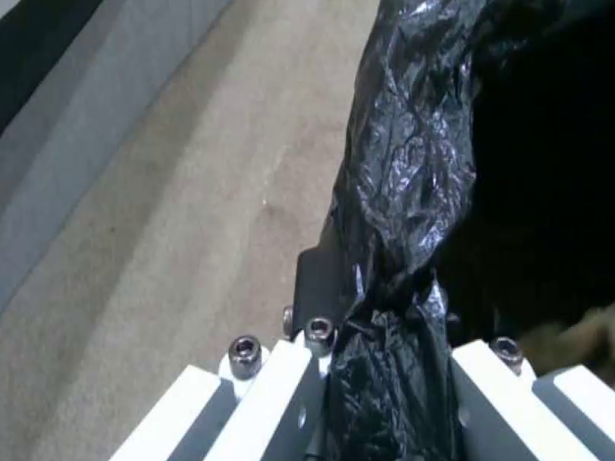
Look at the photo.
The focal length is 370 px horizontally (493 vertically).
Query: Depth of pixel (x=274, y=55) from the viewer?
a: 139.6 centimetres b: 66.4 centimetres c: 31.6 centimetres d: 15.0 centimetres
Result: b
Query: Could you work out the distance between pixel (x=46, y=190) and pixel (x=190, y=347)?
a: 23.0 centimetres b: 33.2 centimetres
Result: a
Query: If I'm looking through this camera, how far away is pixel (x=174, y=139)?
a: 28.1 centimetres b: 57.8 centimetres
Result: b
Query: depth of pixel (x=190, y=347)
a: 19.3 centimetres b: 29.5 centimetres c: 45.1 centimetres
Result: c
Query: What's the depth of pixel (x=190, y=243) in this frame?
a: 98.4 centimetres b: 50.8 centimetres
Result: b
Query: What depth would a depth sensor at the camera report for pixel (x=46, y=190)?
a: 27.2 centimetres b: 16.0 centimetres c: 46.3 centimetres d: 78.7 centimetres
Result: c
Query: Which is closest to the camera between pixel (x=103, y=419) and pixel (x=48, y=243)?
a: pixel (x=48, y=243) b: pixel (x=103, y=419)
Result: b
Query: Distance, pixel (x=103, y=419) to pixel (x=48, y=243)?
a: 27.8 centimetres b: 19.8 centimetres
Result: b
